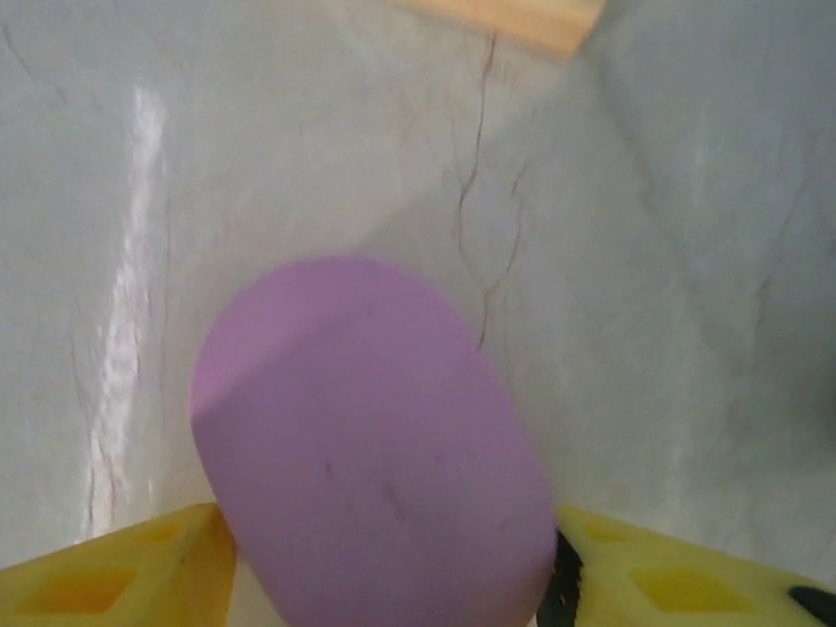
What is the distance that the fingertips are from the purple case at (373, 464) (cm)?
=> The gap is 2.7 centimetres.
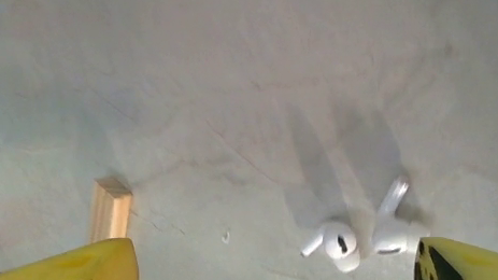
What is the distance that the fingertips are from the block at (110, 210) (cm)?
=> The gap is 23.6 centimetres.
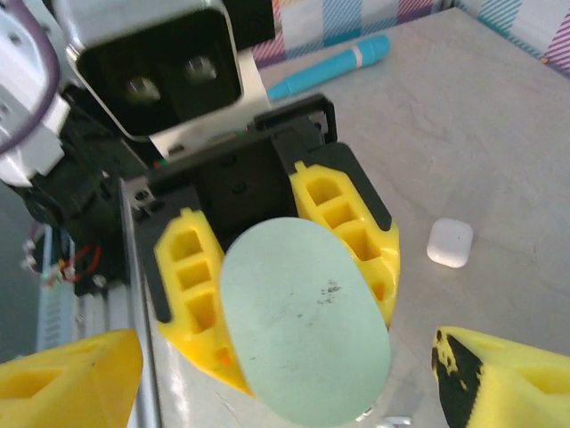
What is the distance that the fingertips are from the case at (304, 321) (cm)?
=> The gap is 0.9 centimetres.
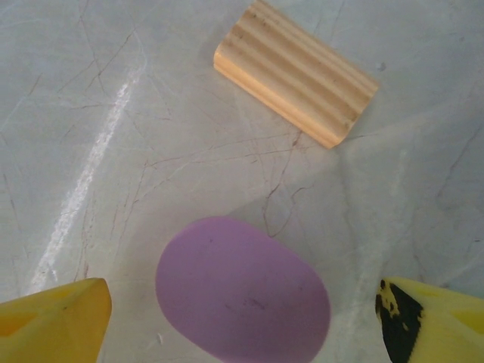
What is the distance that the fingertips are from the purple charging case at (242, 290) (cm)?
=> The gap is 0.4 centimetres.
